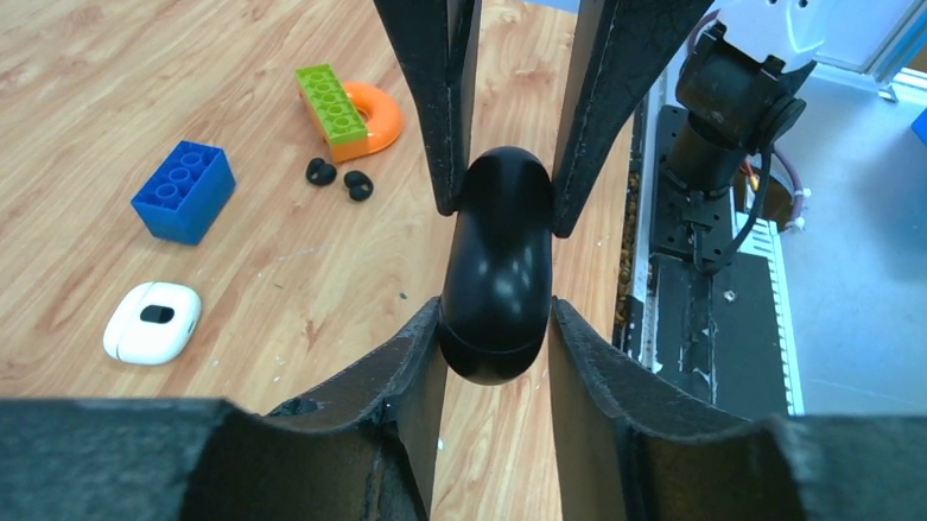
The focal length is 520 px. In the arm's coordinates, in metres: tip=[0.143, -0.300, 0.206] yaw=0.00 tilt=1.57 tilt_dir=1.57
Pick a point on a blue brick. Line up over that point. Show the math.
Blue brick: pixel (178, 202)
Going straight down, the gripper lands at: (499, 307)
Offset right in the image ≈ -0.207 m
Offset up in the image ≈ 0.165 m
Image right, in the arm's axes = (cos(yaw), sin(yaw)) = (cos(0.00), sin(0.00)) = (1.000, 0.000)
Image up, in the arm's axes = (-sin(yaw), cos(yaw)) = (0.000, 1.000)
Move = offset right * image right + offset up * image up = -0.207 * (1.000, 0.000) + 0.165 * (0.000, 1.000) = (-0.207, 0.165) m
Target = tip + move = (0.143, -0.300) + (-0.207, 0.165) = (-0.064, -0.135) m
Length of the move = sqrt((-0.207)^2 + 0.165^2) = 0.265 m
Lined up before moving (within 0.02 m)? 0.265 >= 0.02, so no
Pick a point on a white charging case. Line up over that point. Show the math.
White charging case: pixel (150, 326)
Going straight down, the gripper lands at: (499, 307)
Offset right in the image ≈ -0.194 m
Offset up in the image ≈ 0.075 m, ignoring height (the point only appears below the landing spot because of the viewpoint)
Image right, in the arm's axes = (cos(yaw), sin(yaw)) = (cos(0.00), sin(0.00)) = (1.000, 0.000)
Image up, in the arm's axes = (-sin(yaw), cos(yaw)) = (0.000, 1.000)
Move = offset right * image right + offset up * image up = -0.194 * (1.000, 0.000) + 0.075 * (0.000, 1.000) = (-0.194, 0.075) m
Target = tip + move = (0.143, -0.300) + (-0.194, 0.075) = (-0.051, -0.225) m
Length of the move = sqrt((-0.194)^2 + 0.075^2) = 0.208 m
Lined up before moving (within 0.02 m)? 0.208 >= 0.02, so no
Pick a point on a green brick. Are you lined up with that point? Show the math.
Green brick: pixel (336, 112)
Going straight down, the gripper lands at: (499, 307)
Offset right in the image ≈ -0.124 m
Offset up in the image ≈ 0.285 m
Image right, in the arm's axes = (cos(yaw), sin(yaw)) = (cos(0.00), sin(0.00)) = (1.000, 0.000)
Image up, in the arm's axes = (-sin(yaw), cos(yaw)) = (0.000, 1.000)
Move = offset right * image right + offset up * image up = -0.124 * (1.000, 0.000) + 0.285 * (0.000, 1.000) = (-0.124, 0.285) m
Target = tip + move = (0.143, -0.300) + (-0.124, 0.285) = (0.019, -0.015) m
Length of the move = sqrt((-0.124)^2 + 0.285^2) = 0.311 m
Lined up (within 0.02 m)? 0.311 >= 0.02, so no
